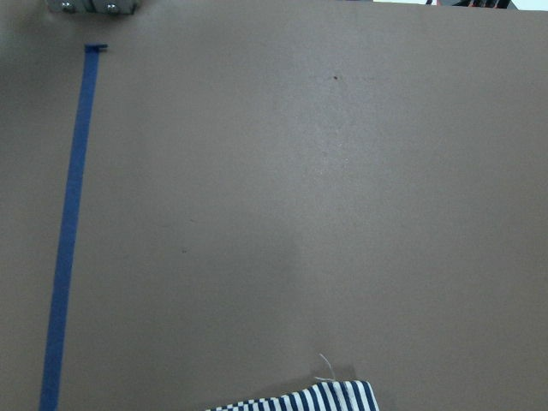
pixel [457, 26] distance from lens (cm) = 34.4
depth reading for pixel [428, 133] (cm) = 30.8
distance camera to pixel [263, 276] (cm) = 26.1
closest to lens, pixel [151, 104] or pixel [419, 29] = pixel [151, 104]
camera range to pixel [439, 391] (cm) = 24.9
pixel [419, 29] distance from pixel [457, 26] (cm) = 3.6
